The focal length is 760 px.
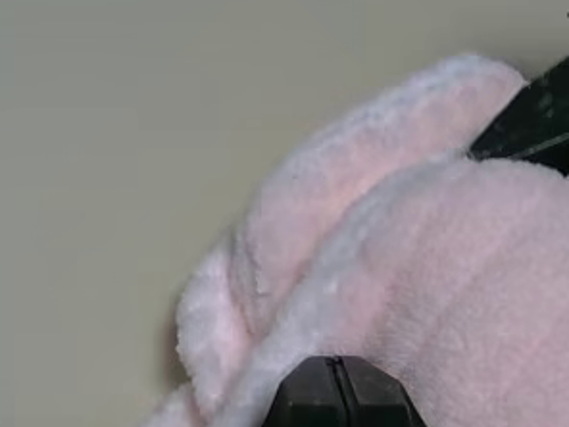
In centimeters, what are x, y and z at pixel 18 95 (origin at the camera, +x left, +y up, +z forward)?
(7.2, 3.2, 20.8)

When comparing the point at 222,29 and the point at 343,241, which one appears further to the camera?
the point at 222,29

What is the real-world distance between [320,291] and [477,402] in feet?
0.138

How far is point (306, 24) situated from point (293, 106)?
5.0cm

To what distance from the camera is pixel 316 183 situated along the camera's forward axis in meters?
0.201

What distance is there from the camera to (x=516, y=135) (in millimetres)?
161

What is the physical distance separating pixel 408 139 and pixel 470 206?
5.2 cm

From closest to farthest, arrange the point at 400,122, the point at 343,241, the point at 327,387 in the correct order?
the point at 327,387
the point at 343,241
the point at 400,122

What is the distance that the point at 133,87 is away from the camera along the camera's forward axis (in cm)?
21.9

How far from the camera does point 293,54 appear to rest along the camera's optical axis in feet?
0.807

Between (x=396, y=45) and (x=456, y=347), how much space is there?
135mm

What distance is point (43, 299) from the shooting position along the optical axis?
0.157 metres

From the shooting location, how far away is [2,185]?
0.181 metres

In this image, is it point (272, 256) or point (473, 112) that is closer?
point (272, 256)

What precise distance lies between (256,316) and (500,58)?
14.3cm

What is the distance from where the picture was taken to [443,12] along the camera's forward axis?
0.286 metres

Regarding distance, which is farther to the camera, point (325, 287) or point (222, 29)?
point (222, 29)

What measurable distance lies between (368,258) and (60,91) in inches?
3.95

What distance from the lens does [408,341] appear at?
15.8 centimetres

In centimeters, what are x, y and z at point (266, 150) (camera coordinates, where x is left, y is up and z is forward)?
(0.5, 1.6, 20.6)

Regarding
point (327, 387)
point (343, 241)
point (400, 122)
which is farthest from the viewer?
point (400, 122)

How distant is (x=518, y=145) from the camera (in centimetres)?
15.9

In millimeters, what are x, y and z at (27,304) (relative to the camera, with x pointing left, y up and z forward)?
(53, -19, 155)
